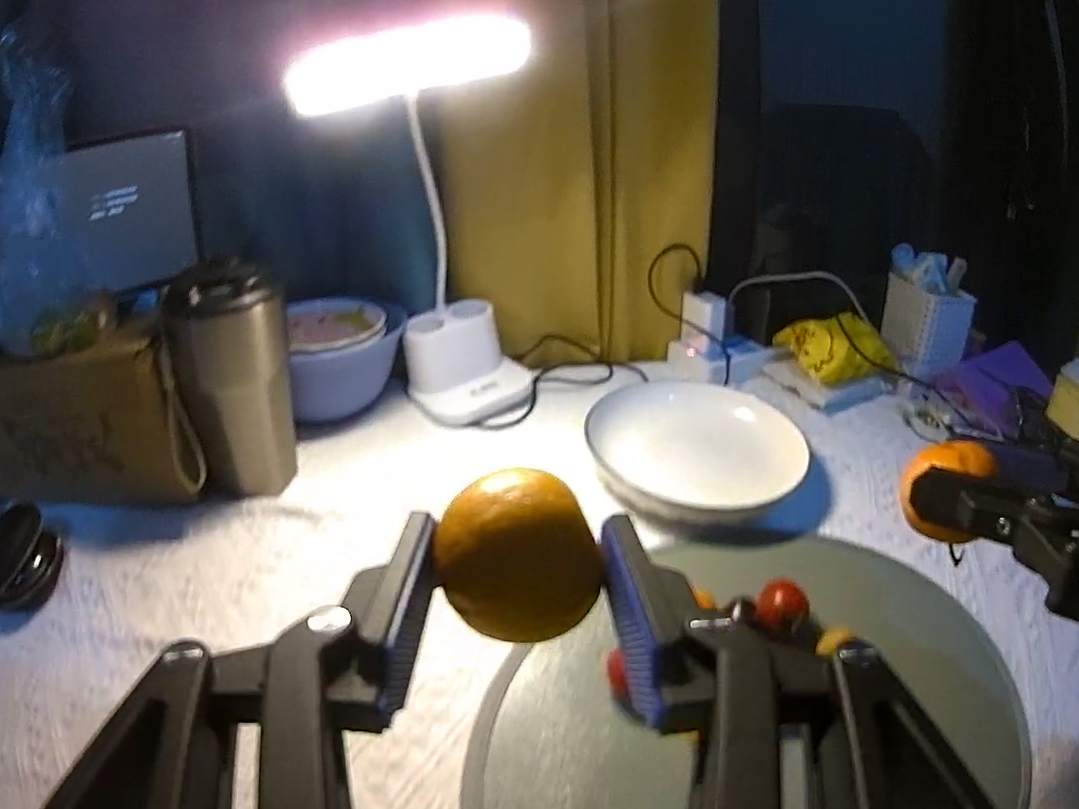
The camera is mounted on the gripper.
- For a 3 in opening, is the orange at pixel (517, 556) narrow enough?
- yes
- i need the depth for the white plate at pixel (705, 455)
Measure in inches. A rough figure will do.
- 15 in
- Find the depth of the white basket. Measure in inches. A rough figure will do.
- 17 in
